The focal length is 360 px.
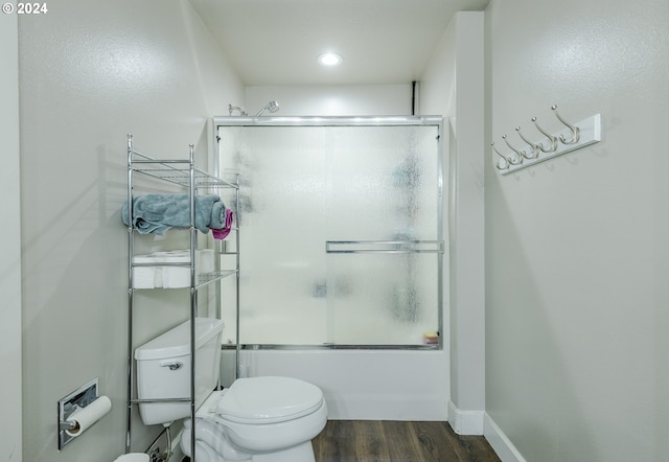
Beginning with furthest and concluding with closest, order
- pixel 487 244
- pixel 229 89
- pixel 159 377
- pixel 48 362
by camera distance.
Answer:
pixel 229 89 > pixel 487 244 > pixel 159 377 > pixel 48 362

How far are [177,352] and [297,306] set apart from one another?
0.92m

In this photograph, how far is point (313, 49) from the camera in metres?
2.48

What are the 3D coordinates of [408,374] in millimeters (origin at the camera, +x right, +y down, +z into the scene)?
(446, 870, 2203)

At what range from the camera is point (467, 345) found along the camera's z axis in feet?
6.74

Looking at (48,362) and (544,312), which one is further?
(544,312)

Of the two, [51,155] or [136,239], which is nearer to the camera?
[51,155]

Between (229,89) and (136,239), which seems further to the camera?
(229,89)

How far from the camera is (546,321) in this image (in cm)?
145

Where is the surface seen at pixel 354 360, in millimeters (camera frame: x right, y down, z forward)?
(124, 783, 2207)

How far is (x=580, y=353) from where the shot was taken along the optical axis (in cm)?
125

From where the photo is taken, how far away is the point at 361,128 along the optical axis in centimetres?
223

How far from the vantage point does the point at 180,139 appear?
1.82 metres

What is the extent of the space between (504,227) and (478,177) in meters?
0.38

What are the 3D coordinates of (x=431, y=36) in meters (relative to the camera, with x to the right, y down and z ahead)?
(0.62, -1.25, 2.32)

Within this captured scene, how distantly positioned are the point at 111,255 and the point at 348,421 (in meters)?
1.64

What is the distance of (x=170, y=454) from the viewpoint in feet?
5.42

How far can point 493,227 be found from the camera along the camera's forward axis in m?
1.93

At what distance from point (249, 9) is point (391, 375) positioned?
2274mm

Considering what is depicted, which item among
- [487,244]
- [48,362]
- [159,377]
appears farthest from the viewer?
[487,244]

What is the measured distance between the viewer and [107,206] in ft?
4.16

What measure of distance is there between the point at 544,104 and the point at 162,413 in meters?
1.94

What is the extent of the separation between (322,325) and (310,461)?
2.52 feet
